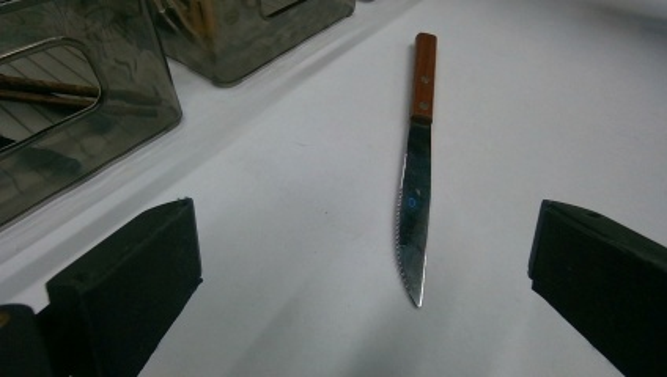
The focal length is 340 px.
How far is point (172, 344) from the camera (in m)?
0.121
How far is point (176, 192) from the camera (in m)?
0.161
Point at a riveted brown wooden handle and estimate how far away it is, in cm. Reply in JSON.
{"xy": [427, 41], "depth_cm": 24.4}
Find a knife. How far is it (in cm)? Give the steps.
Pixel: (416, 181)
Endpoints: (403, 169), (429, 170)
Size in pixels = √((429 - 403)² + (170 - 169)²) = 26 px
Real size ≈ 1.4 cm
Depth = focal length · real size / size in pixels = 340 · 1.4 / 26 = 18.3 cm
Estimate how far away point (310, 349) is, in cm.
12.4
